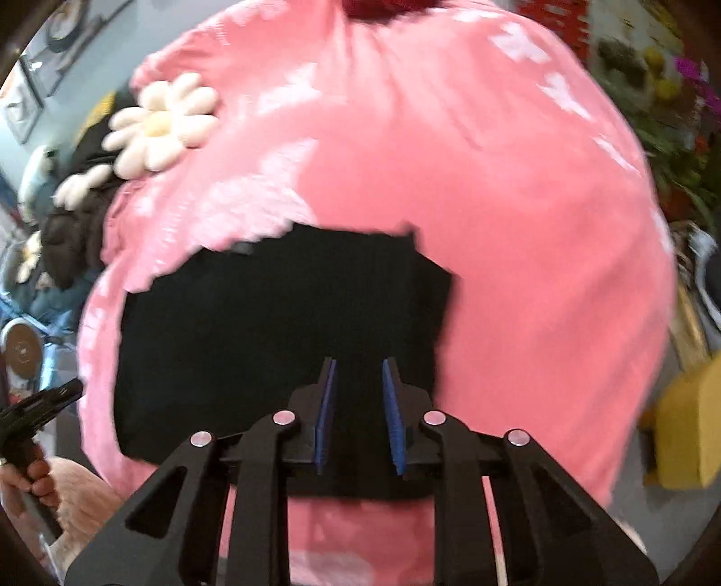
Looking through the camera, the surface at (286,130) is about 51 cm away.
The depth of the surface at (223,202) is 40 cm.
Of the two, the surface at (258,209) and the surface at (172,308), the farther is the surface at (258,209).
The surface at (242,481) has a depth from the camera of 5 cm.
